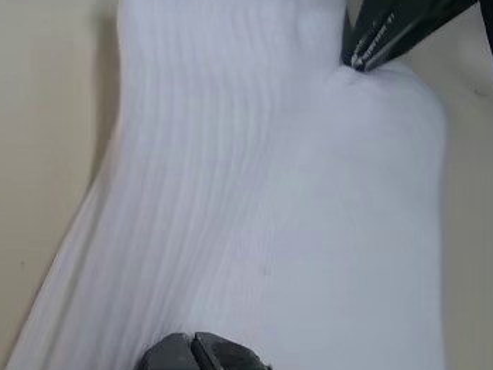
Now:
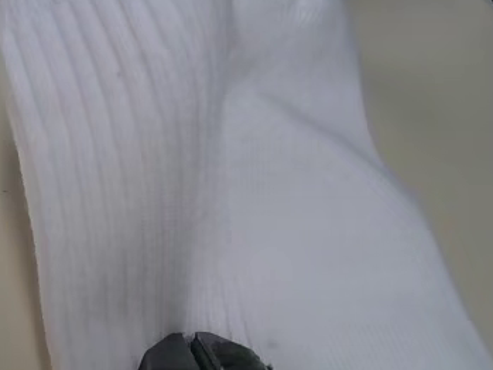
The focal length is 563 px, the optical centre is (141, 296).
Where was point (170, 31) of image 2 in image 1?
out of view
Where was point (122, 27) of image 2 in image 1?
out of view
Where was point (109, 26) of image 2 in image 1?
out of view
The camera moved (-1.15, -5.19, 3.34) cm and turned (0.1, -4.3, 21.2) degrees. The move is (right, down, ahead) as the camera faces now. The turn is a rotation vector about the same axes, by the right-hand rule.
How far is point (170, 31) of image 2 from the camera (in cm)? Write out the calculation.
Match in image 1: out of view, so can't triangulate
Depth by eye ~ 8.7 cm
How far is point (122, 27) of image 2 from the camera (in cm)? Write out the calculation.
Match in image 1: out of view, so can't triangulate
Depth by eye ~ 8.5 cm
